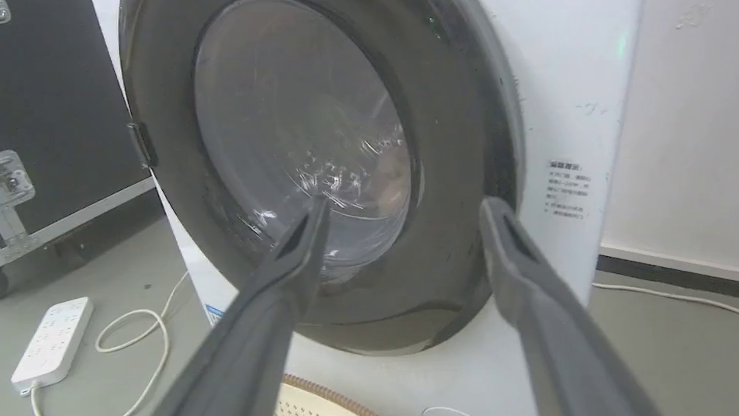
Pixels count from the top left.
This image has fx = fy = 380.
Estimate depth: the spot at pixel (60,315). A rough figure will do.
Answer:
Somewhere near 93 cm.
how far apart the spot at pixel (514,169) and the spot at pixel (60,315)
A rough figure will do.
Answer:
Straight line: 111 cm.
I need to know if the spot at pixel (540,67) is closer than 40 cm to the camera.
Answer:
Yep
